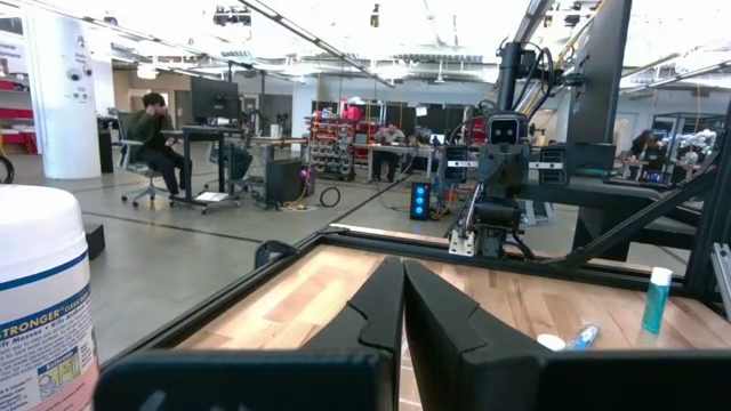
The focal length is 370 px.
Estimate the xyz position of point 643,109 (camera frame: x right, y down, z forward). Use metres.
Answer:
(3.173, -1.148, 4.222)

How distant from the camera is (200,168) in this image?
4.050 metres

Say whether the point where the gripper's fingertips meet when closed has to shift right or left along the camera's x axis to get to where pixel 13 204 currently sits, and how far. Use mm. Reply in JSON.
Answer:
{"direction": "left", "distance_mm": 152}

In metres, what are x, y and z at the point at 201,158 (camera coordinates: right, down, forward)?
(-1.840, -0.554, 4.058)

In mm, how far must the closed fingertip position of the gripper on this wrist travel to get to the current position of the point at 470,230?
593

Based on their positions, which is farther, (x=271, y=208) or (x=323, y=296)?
(x=271, y=208)

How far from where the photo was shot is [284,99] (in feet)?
16.262

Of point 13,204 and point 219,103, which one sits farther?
point 219,103

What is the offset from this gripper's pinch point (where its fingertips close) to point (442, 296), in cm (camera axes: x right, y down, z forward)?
(0.6, 0.0, -3.0)

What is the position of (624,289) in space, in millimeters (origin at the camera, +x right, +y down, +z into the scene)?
(413, 131, 591)

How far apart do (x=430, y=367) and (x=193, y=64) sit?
5621mm

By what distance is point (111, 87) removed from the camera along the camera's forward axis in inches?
182.07

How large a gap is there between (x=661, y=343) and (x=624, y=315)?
63 millimetres

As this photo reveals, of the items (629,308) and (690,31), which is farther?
(690,31)

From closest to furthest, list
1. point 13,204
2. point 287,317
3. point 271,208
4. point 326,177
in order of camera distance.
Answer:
point 13,204, point 287,317, point 271,208, point 326,177

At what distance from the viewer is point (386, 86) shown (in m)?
4.920

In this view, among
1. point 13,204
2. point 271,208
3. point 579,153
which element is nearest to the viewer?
point 13,204

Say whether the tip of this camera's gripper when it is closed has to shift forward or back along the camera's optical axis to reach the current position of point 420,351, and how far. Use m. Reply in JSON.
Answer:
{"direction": "back", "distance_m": 0.028}

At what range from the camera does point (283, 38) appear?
474.0 cm

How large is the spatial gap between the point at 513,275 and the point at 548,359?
24.55 inches

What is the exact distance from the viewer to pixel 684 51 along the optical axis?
13.288 feet

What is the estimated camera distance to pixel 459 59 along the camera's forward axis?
4722 mm

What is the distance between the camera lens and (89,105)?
3.914 m

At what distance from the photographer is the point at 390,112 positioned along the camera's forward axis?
15.571ft

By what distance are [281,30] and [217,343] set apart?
5.070 meters

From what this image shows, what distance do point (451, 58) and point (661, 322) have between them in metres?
4.762

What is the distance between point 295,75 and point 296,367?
17.291 feet
